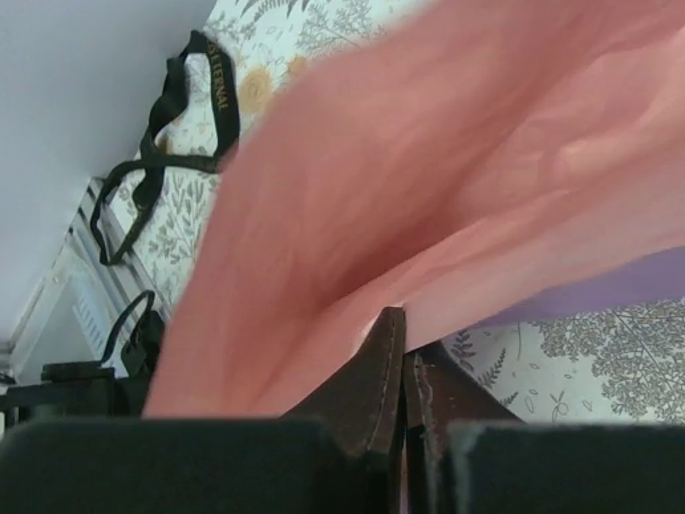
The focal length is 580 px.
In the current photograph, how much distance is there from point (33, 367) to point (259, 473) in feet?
2.74

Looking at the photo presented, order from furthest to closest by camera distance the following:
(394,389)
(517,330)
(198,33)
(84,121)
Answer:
(84,121) > (198,33) > (517,330) > (394,389)

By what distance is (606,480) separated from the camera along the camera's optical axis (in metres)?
0.03

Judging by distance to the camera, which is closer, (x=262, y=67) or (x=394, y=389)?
(x=394, y=389)

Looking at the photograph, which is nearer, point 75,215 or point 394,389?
point 394,389

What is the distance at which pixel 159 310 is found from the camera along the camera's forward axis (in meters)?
0.60

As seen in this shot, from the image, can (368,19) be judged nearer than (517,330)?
No

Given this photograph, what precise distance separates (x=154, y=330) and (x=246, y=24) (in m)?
0.31

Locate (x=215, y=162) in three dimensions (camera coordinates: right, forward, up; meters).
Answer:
(-0.115, 0.547, 0.087)

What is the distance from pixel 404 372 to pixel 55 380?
1.442ft

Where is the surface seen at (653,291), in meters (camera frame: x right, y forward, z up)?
(0.171, 0.298, -0.019)

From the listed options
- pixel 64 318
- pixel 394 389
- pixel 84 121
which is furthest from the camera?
pixel 64 318

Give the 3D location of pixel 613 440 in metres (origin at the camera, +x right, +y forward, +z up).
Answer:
(0.015, 0.031, -0.010)

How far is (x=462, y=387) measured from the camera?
9.0cm

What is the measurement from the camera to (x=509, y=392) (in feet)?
1.16

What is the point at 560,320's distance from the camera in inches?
13.13

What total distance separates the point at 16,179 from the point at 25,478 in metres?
0.72

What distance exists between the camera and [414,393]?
0.295 ft

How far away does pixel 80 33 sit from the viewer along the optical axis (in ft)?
1.94

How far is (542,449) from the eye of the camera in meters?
0.03

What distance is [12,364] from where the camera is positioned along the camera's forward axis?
2.595ft

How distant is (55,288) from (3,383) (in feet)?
0.44

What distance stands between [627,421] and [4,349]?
76.8 centimetres
